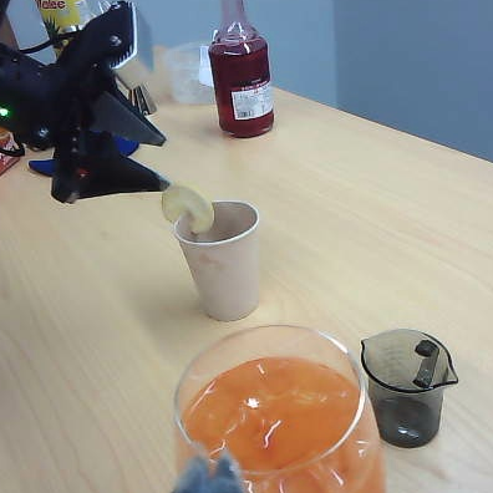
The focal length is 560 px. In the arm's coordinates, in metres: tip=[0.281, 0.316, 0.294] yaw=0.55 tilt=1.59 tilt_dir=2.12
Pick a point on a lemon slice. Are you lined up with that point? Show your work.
Lemon slice: pixel (182, 199)
Spot straight below the gripper: below the image
Offset right in the image ≈ -0.086 m
Offset up in the image ≈ 0.393 m
Image right, in the arm's axes = (cos(yaw), sin(yaw)) = (cos(0.55), sin(0.55)) = (0.853, 0.523)
Image up, in the arm's axes = (-sin(yaw), cos(yaw)) = (-0.523, 0.853)
Move = offset right × image right + offset up × image up = -0.086 × (0.853, 0.523) + 0.393 × (-0.523, 0.853) = (-0.279, 0.290) m
New position = tip + move = (0.281, 0.316) + (-0.279, 0.290) = (0.002, 0.606) m
Length of the move = √((-0.279)² + 0.290²) = 0.402 m
Lined up (within 0.02 m)? 0.402 ≥ 0.02, so no
